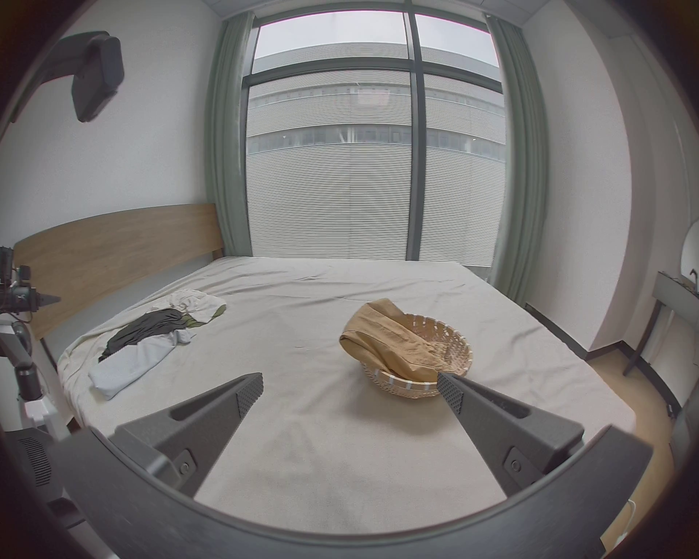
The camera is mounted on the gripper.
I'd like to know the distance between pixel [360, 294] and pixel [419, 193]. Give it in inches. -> 36.6 inches
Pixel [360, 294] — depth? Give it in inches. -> 32.1 inches
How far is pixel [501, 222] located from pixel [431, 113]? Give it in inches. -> 39.1 inches
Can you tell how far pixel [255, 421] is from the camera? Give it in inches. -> 11.3 inches
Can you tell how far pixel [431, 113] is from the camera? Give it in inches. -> 41.2 inches
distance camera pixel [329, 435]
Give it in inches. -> 10.7 inches
